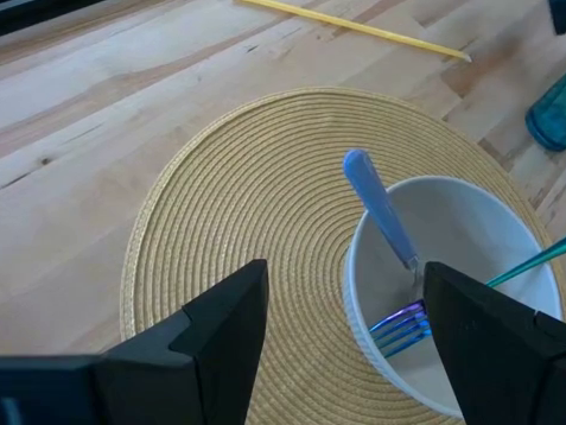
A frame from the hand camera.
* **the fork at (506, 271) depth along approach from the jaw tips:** 18.5 centimetres.
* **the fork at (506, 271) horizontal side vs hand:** Right.
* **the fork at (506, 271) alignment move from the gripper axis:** Right: 14.4 centimetres, down: 9.6 centimetres.
